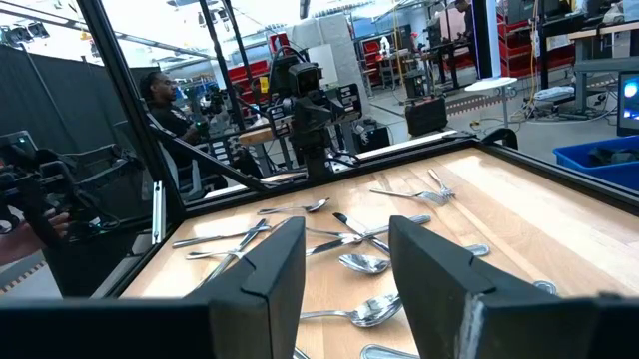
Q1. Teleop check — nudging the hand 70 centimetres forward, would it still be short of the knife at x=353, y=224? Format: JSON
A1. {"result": false}

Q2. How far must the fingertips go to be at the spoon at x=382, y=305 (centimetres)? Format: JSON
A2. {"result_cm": 24.2}

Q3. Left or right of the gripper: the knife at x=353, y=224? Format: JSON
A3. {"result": "right"}

